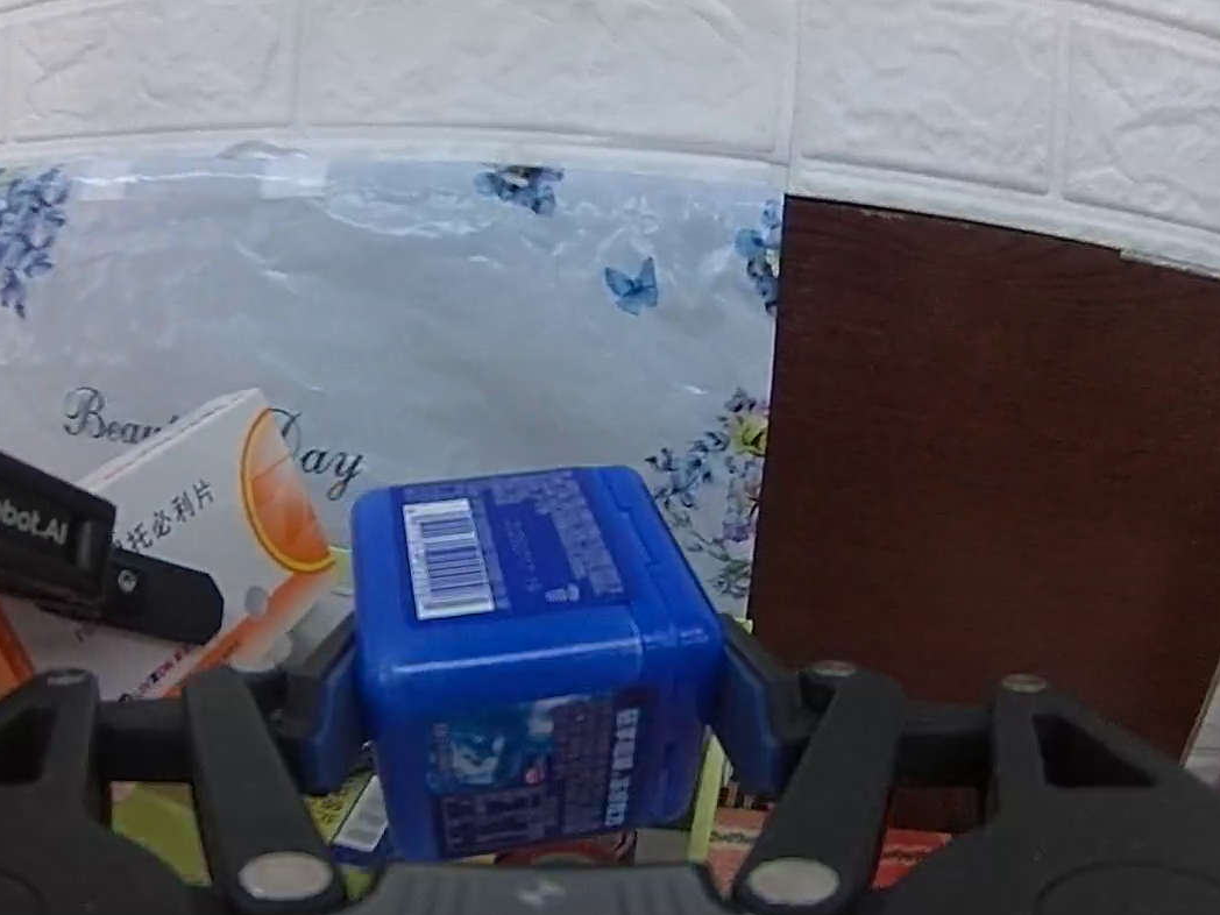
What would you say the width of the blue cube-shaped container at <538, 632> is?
4.9 centimeters.
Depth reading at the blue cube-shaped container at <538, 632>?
11.2 centimeters.
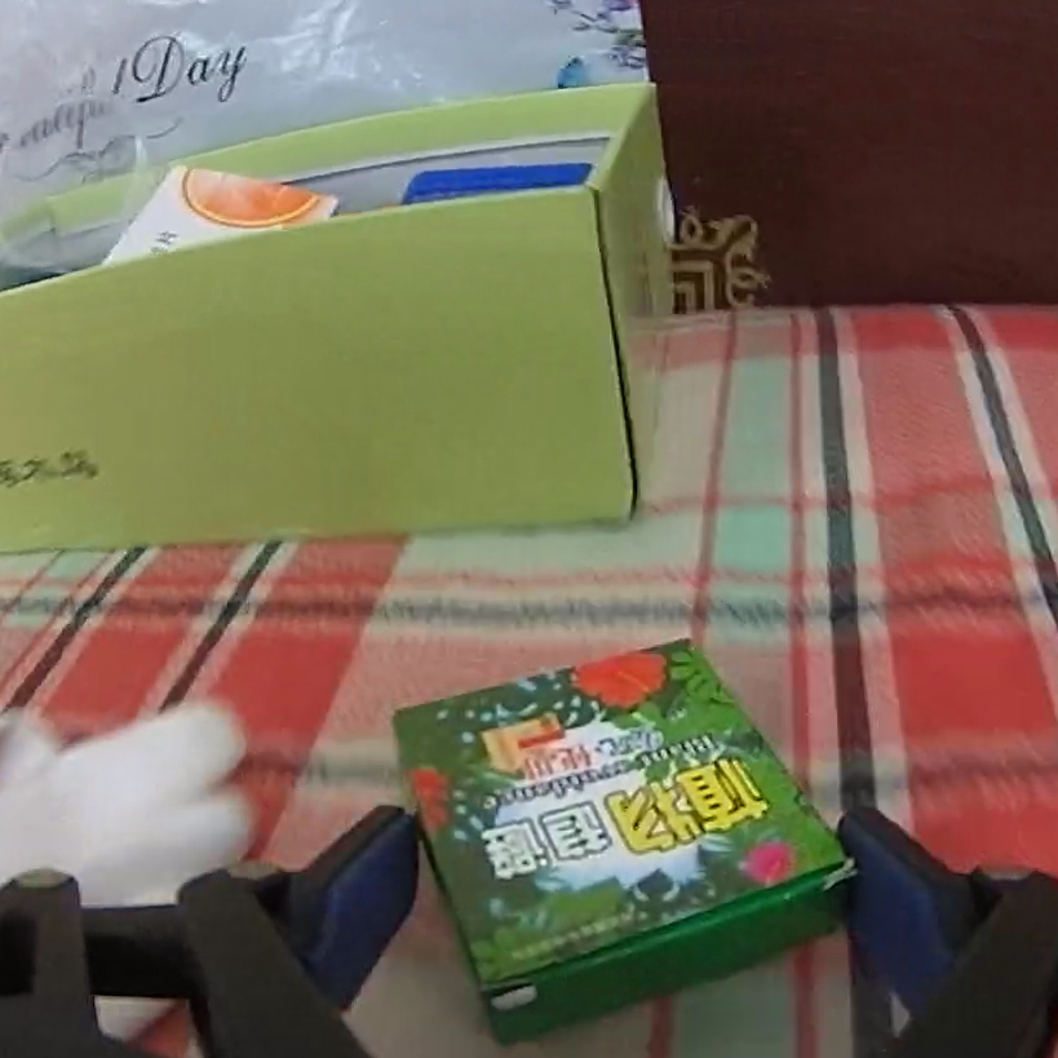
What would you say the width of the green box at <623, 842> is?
5.1 centimeters.
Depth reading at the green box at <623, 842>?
12.8 centimeters.
